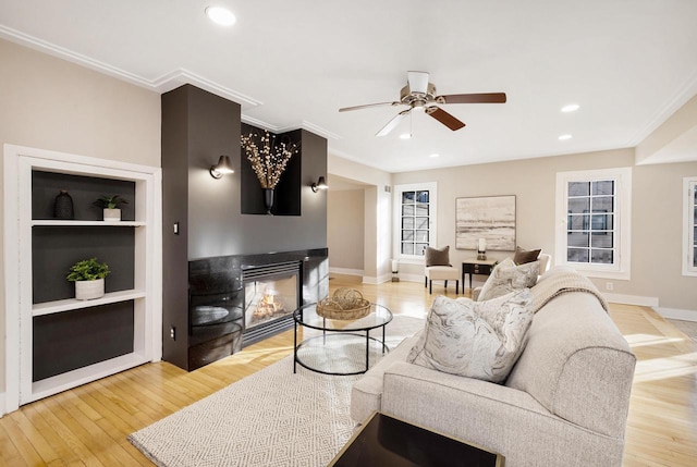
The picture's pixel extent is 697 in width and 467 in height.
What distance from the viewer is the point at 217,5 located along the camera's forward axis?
1885 millimetres

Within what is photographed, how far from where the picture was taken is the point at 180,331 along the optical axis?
2875mm

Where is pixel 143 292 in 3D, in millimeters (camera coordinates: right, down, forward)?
(-1875, 537, 2910)

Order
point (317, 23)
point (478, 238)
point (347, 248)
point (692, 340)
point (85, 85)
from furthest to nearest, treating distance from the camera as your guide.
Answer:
point (347, 248) > point (478, 238) > point (692, 340) > point (85, 85) > point (317, 23)

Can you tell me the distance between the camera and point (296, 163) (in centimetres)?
418

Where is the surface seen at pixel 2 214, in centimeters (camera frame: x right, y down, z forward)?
(-234, -13, 215)

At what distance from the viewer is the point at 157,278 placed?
2.98 m

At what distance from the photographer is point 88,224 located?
2.53 metres

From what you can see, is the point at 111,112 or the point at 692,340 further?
the point at 692,340

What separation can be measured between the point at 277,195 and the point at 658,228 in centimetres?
574

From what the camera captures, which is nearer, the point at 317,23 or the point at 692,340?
the point at 317,23

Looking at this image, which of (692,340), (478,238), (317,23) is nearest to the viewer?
(317,23)

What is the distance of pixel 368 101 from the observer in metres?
3.28

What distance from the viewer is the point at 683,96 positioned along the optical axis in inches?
118

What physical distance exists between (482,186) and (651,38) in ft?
13.8

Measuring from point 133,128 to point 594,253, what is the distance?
672 centimetres

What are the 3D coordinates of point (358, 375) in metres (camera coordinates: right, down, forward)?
(0.09, 1.19, 2.67)

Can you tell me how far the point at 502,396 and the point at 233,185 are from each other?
291 centimetres

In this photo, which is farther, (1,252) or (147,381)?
(147,381)

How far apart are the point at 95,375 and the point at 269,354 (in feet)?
4.65

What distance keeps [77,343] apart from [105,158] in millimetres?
1571

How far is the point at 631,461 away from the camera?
177 cm

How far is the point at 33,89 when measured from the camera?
229 cm
